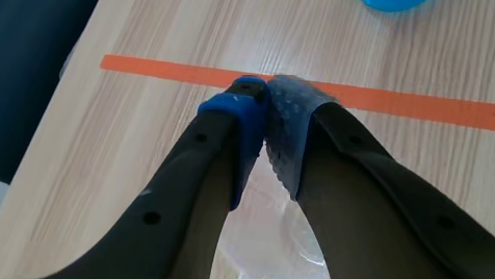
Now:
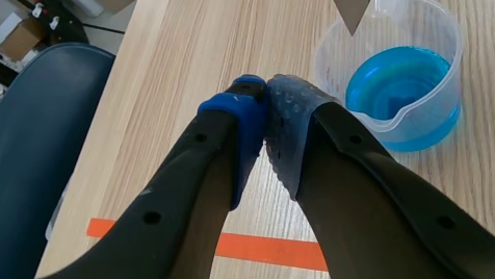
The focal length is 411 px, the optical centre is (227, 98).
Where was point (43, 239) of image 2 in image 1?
[57, 77]
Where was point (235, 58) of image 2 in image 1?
out of view
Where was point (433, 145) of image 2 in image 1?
[412, 7]
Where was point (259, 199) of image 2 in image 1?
[255, 45]
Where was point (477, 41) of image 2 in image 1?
out of view
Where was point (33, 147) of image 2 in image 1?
out of view
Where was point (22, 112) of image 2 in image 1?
out of view
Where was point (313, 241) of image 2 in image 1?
hidden
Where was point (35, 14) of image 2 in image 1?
out of view
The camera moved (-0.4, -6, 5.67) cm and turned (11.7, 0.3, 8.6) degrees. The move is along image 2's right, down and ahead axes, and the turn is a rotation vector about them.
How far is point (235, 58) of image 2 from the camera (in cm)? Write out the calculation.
Same point in image 1: out of view, so can't triangulate
Estimated depth: about 45.7 cm
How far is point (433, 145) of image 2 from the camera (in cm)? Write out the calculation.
Same point in image 1: (412, 7)
Lens distortion: small
Corrected for the turn = (412, 7) rotated by (-11.7, -0.3, -8.6) degrees = (395, 67)
Parallax in y = 67 - 145 = -78 px
Pixels from centre = 67 - 98 = -31 px
Depth = (focal length * move down - pixels from centre * move ahead) / parallax = (411 * (-6) - (-31) * 5.67) / (-78) = (-2466 - (-175.77)) / (-78) = -2290.23 / (-78) = 29.4 cm
